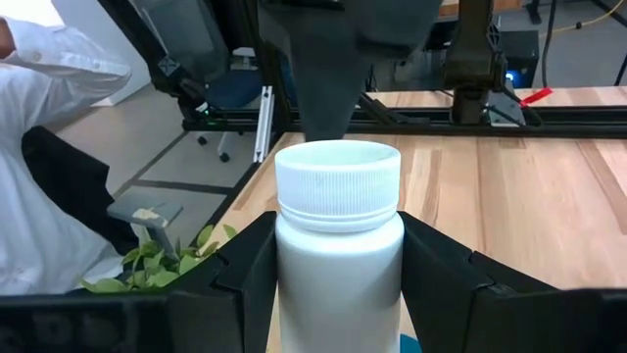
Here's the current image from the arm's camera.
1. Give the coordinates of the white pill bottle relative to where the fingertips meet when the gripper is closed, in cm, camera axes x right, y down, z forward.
(-0.4, -0.5, -3.3)
